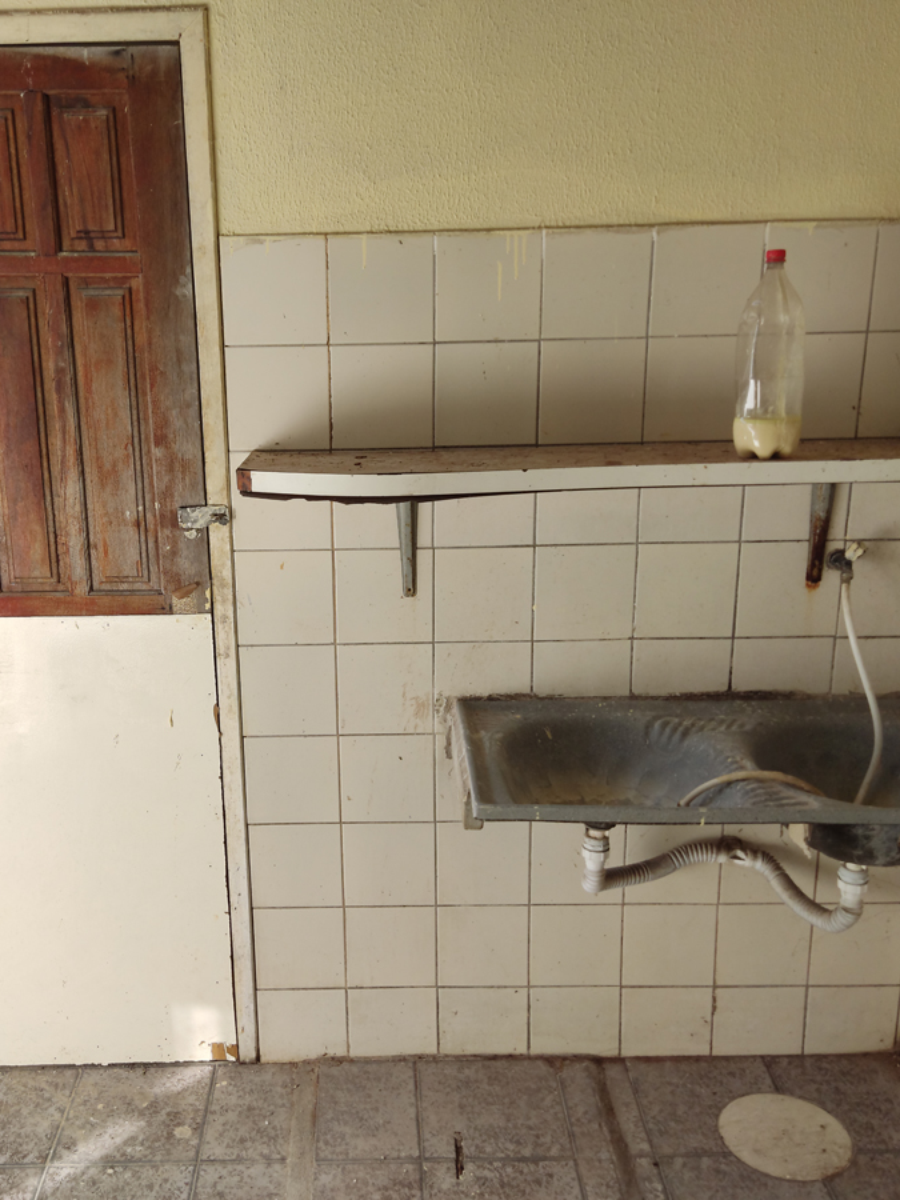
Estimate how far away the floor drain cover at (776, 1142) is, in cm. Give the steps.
Edges: (718, 1115), (850, 1158)
Real size ≈ 28.1 cm
Apparent size = √((850 − 718)² + (1158 − 1115)²) = 139 px
Focal length ≈ 1150 px
Depth = focal length × real size ÷ apparent size = 1150 × 28.1 ÷ 139 = 232.5 cm
